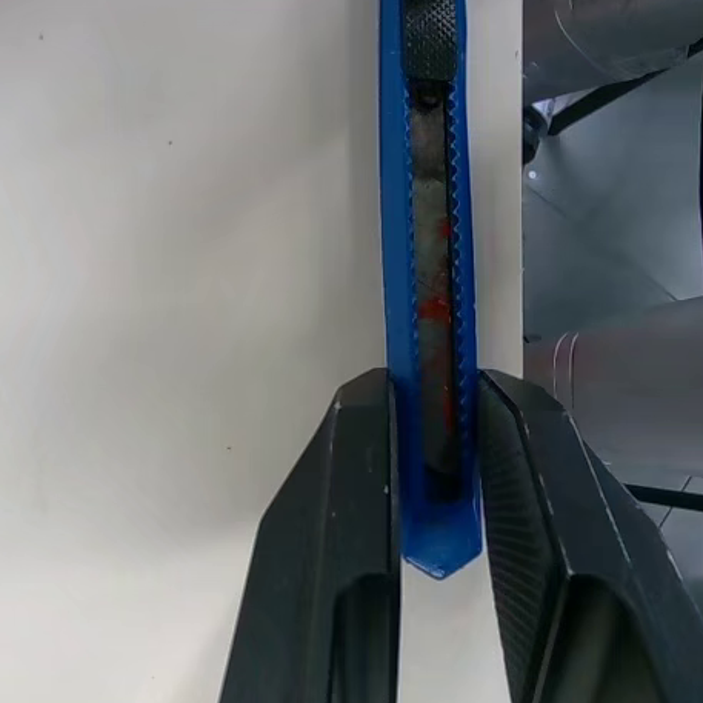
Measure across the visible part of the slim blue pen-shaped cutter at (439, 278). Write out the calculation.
Real size ≈ 1.4 cm
Edge pixels: (384, 280), (472, 277)
Apparent size = √((472 − 384)² + (280 − 277)²) = 88 px
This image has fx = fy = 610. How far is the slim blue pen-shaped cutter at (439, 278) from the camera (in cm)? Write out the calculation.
Depth = focal length × real size ÷ apparent size = 610 × 1.4 ÷ 88 = 9.7 cm
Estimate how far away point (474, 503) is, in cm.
9.6
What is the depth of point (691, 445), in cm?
31.2
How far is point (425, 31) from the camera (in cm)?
10.0
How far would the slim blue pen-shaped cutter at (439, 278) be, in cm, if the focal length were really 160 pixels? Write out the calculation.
Depth = focal length × real size ÷ apparent size = 160 × 1.4 ÷ 88 = 2.5 cm
